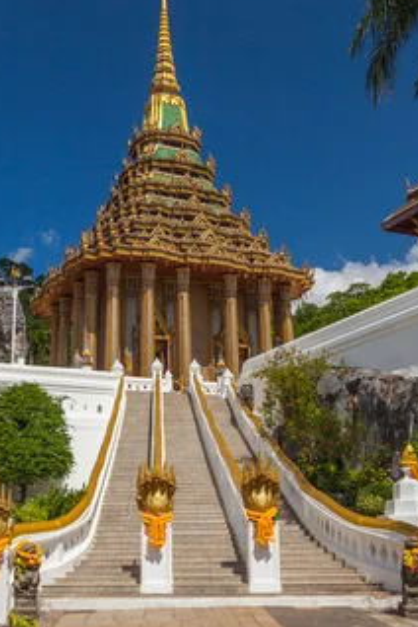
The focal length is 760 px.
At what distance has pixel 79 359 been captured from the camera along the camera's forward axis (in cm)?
3050

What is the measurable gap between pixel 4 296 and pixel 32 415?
133 feet

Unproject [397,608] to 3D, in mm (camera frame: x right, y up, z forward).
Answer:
(2733, -4285, 10966)

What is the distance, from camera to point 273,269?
37.4m

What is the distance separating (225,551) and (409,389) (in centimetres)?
631

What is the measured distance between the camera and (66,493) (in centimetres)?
2170

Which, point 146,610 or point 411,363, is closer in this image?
point 146,610

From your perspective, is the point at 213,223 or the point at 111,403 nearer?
the point at 111,403

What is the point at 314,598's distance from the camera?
38.8 ft

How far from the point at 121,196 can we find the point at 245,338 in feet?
32.8

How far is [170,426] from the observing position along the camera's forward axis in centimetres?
2371

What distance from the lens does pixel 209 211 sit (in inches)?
1549

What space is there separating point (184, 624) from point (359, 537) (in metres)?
4.44

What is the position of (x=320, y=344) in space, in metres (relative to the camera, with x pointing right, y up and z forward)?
(3.36, -0.94, 23.07)

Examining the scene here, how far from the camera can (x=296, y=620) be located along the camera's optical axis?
33.4ft

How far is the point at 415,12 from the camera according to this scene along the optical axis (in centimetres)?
1539

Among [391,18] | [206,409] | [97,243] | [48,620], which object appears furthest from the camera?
[97,243]

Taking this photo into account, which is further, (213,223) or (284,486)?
(213,223)

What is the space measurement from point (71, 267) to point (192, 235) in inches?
235

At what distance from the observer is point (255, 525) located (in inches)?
497

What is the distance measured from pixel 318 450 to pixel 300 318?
32.4 meters

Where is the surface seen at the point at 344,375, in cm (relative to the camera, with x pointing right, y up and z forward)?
(363, -168, 2051)

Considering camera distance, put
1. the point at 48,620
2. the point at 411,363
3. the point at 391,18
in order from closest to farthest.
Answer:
the point at 48,620 < the point at 391,18 < the point at 411,363
